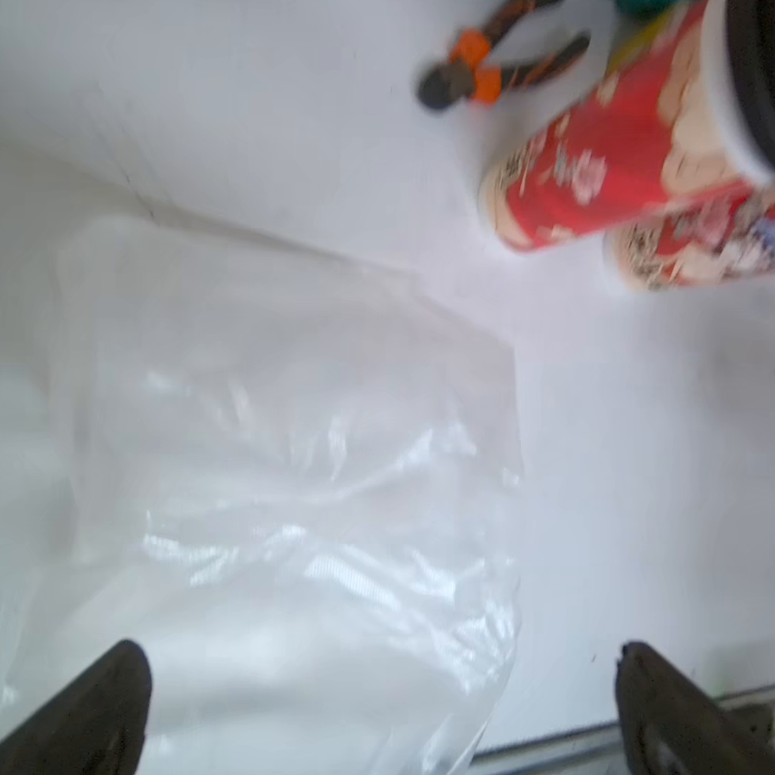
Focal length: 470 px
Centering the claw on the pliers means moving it 49 mm right and 124 mm up.
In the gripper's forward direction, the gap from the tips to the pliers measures 293 mm.
